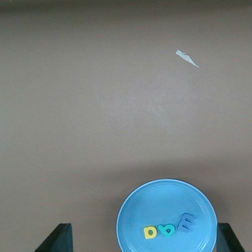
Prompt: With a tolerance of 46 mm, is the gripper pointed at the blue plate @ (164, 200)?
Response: no

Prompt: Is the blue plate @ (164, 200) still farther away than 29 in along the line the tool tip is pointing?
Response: no

